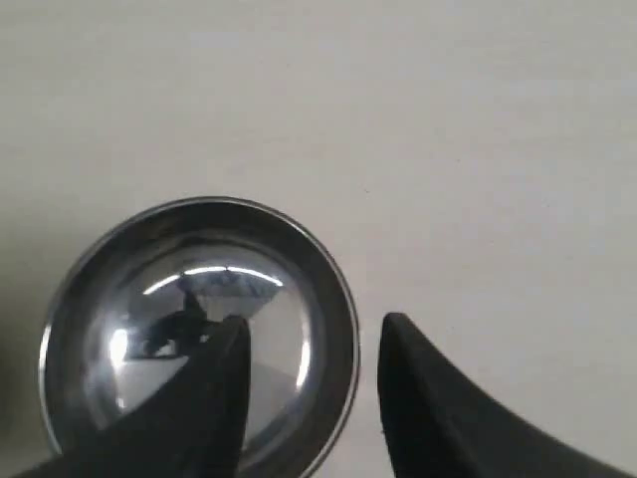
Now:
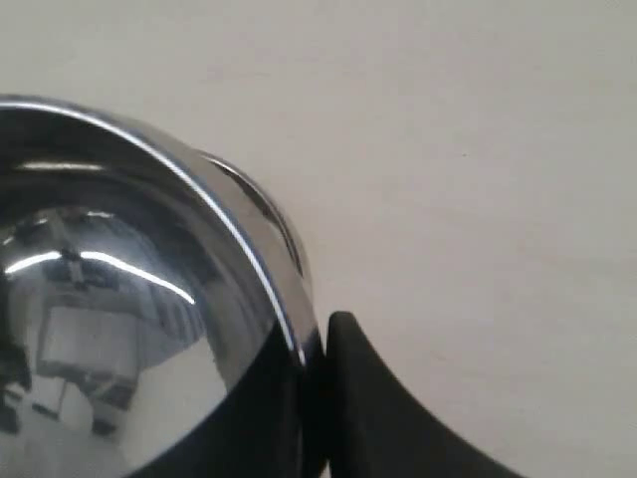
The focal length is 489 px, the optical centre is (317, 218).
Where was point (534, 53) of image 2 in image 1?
[196, 119]
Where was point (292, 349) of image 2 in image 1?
on the gripper
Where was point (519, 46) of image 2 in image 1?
[182, 115]
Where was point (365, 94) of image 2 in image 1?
[56, 172]
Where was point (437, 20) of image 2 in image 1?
[113, 101]
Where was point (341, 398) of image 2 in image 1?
on the gripper
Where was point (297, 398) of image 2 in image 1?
on the gripper
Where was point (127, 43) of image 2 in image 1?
out of view
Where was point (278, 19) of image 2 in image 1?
out of view
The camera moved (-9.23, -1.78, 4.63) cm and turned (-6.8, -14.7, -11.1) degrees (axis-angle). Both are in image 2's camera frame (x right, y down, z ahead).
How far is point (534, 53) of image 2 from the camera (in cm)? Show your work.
Match in image 1: (196, 119)
Lens distortion: small
Without the rotation = (196, 119) rotated by (6.8, 14.7, 11.1) degrees = (348, 50)
Parallax in x = 348 - 534 = -186 px
Pixels from centre = 348 - 317 = 31 px
Depth = (focal length × move right - pixels from centre × move ahead) / parallax = (489 × (-9.23) - 31 × 4.63) / (-186) = (-4513.47 - 143.53) / (-186) = -4657 / (-186) = 25.0 cm
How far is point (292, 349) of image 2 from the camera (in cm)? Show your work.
Match in image 1: it moves with the camera, so can't triangulate
Estimated depth ≈ 9.6 cm
